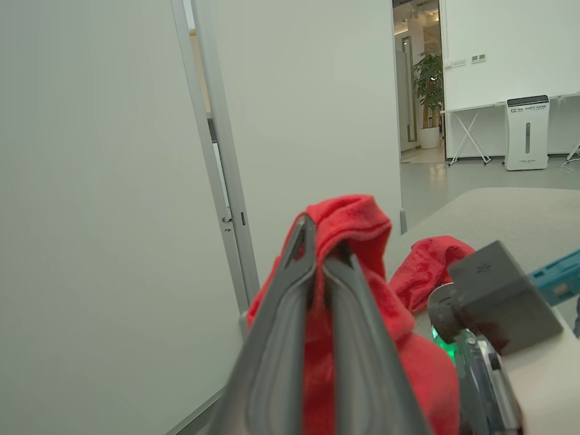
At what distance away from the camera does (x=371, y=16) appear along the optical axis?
1.14m

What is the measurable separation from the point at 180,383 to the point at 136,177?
1.535ft

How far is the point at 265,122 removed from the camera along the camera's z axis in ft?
2.63

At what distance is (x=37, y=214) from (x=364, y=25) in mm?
1194

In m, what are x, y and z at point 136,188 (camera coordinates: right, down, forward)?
(-0.297, -0.056, 0.591)

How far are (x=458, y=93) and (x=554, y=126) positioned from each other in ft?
3.47

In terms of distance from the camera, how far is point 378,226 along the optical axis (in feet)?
0.31

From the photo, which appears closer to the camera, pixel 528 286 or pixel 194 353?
pixel 528 286

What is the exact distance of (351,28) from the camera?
1.04 meters

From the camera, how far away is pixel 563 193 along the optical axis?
904 mm

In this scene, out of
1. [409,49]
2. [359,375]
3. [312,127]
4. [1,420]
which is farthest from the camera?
[409,49]

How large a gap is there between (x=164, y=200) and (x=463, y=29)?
3.86m

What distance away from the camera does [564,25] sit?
2.48 meters

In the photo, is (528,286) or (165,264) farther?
(165,264)

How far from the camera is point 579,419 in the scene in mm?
85

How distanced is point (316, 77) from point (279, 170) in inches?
13.67

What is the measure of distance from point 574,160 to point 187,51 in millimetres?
3928

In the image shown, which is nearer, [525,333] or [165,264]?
[525,333]

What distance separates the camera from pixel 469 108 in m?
3.32

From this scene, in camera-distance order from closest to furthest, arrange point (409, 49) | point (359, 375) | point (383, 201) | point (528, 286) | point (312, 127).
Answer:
point (359, 375) < point (528, 286) < point (312, 127) < point (383, 201) < point (409, 49)

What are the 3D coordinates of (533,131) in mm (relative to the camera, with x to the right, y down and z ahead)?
(2422, -855, 2710)

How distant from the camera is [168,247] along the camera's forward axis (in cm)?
64.5

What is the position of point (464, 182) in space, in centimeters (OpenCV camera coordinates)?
(175.0, -34.8, 284.4)
